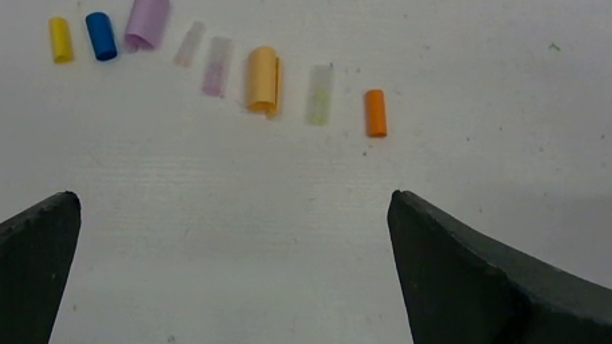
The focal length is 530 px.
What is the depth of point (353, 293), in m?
0.318
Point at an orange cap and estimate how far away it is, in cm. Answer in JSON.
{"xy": [376, 114], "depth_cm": 34.4}
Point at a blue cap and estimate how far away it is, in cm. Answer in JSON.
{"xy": [98, 24], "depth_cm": 35.3}
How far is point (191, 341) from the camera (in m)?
0.309
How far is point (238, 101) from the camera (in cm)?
35.1
